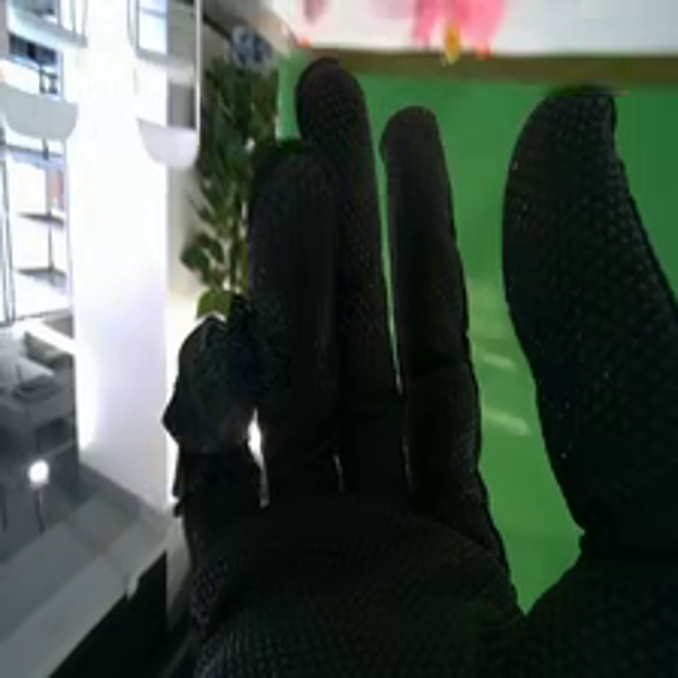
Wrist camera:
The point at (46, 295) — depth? About 3865 millimetres
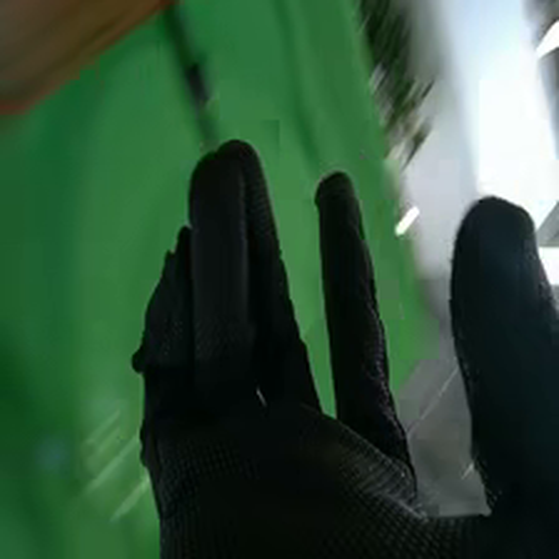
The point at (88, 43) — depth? About 314 millimetres
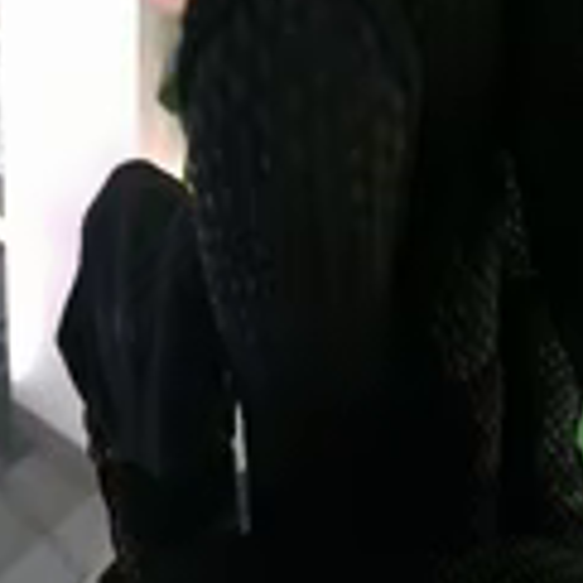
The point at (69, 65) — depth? About 2900 millimetres
